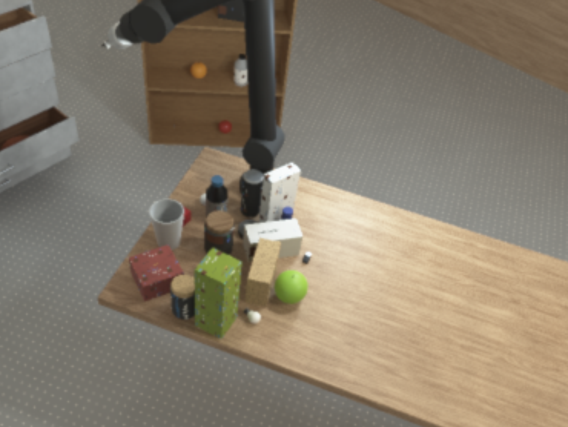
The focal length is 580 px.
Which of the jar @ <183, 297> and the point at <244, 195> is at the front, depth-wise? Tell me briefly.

That would be the jar @ <183, 297>.

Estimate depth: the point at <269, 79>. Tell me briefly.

I'd say 4.5 feet.

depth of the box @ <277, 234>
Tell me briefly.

About 4.7 feet.

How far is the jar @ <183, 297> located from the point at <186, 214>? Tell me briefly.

I get 1.0 feet.

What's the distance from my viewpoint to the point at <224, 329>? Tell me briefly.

Maybe 4.2 feet.

